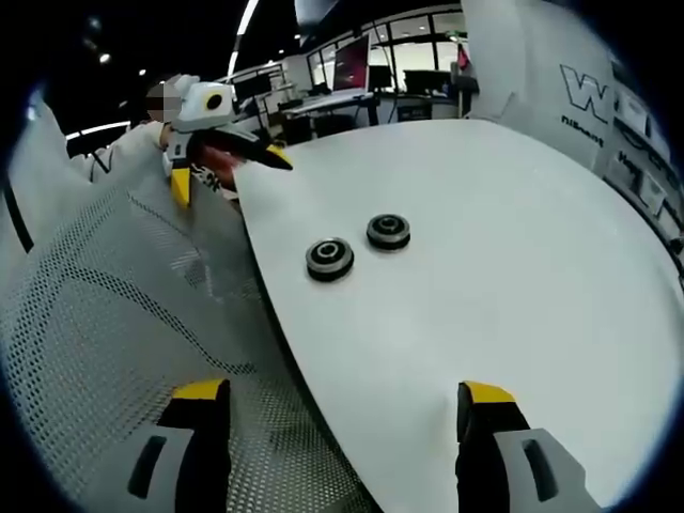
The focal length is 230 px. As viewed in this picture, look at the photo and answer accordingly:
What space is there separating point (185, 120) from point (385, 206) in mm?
281

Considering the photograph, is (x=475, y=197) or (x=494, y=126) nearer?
(x=475, y=197)

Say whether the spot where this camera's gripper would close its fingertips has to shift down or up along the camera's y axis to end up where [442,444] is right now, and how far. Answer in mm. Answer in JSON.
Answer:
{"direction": "down", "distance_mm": 46}

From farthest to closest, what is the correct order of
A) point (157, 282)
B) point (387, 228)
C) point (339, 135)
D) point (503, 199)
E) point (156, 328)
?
point (339, 135)
point (503, 199)
point (387, 228)
point (157, 282)
point (156, 328)

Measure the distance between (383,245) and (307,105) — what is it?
63.2 cm

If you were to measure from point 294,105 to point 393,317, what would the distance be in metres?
0.845

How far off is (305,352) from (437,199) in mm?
250

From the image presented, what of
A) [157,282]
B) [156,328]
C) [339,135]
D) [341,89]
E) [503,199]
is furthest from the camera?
[341,89]

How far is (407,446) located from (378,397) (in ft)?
0.132

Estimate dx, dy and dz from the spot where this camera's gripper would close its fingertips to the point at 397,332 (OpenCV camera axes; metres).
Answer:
(0.035, -0.017, 0.037)

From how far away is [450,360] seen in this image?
0.141 meters

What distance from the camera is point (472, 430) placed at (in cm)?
6.4

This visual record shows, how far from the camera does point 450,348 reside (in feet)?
0.482

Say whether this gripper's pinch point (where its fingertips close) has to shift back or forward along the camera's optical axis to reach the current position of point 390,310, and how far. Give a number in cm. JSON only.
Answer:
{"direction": "forward", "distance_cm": 5.1}

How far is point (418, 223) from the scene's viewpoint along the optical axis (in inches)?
9.64

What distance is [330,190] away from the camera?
0.322 metres

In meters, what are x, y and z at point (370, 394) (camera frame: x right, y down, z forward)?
(0.017, 0.081, 0.135)

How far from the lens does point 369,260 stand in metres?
0.216

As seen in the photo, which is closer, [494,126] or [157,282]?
[157,282]

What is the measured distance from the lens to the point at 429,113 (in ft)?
5.334

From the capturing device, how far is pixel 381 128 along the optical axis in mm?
576

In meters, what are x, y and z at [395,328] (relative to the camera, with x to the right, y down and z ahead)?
(0.039, 0.042, 0.165)

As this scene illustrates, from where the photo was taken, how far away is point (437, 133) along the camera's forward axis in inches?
20.63

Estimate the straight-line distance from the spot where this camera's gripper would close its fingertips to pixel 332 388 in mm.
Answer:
26

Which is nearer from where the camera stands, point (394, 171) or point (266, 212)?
point (266, 212)

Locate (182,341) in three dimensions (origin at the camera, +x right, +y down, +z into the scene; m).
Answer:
(-0.115, 0.048, 0.125)

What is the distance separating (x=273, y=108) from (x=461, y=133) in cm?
350.9
